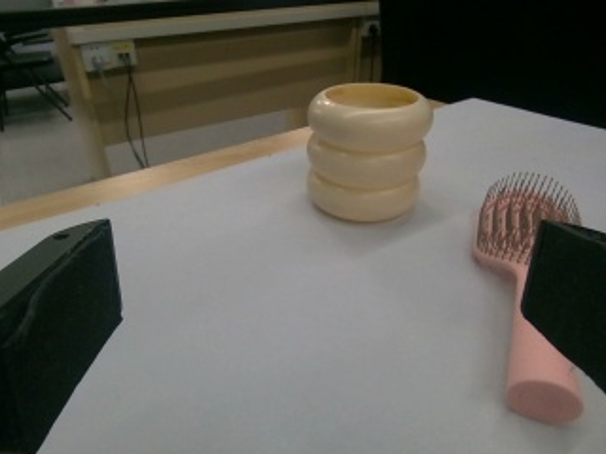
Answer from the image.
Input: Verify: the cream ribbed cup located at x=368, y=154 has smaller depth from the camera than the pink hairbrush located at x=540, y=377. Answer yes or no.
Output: no
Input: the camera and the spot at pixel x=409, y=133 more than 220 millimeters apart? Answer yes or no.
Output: yes
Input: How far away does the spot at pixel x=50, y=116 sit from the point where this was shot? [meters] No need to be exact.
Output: 2.88 meters
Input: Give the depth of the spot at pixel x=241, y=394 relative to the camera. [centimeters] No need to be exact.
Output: 22 centimeters
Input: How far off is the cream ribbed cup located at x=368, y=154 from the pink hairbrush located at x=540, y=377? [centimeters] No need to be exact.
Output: 19 centimeters
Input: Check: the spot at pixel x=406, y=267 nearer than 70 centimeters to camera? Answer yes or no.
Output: yes
